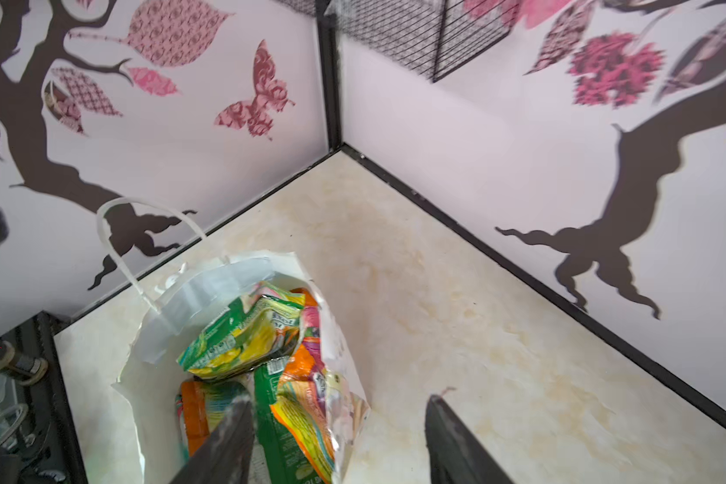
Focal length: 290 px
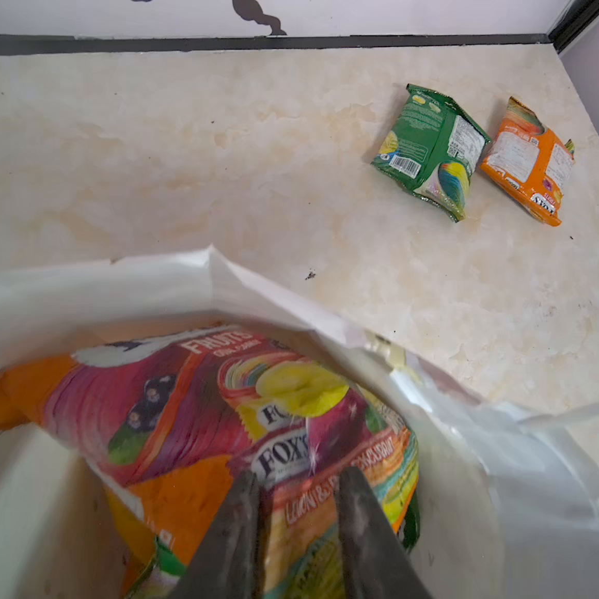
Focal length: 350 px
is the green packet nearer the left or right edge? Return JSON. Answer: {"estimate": "right"}
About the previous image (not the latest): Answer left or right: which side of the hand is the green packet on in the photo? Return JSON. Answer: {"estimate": "left"}
